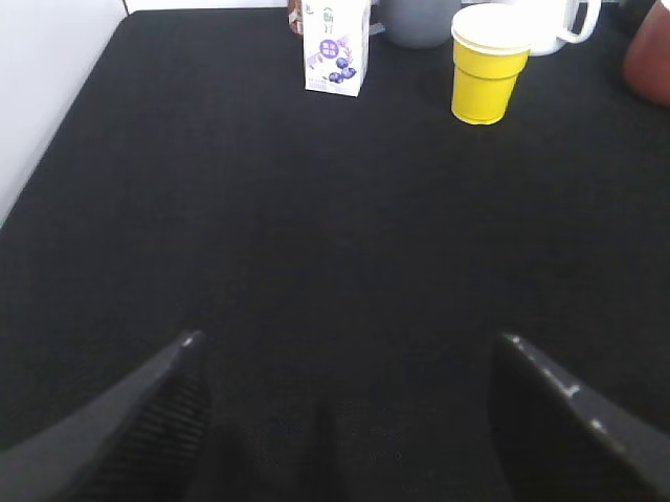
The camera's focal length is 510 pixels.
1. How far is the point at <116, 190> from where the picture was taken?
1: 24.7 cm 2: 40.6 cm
2
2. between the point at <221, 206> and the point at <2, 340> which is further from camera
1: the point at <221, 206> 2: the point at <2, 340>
1
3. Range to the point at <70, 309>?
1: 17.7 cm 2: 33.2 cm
2
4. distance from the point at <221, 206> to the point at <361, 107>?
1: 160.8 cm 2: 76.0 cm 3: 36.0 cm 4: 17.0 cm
4
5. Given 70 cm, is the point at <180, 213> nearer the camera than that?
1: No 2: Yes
2
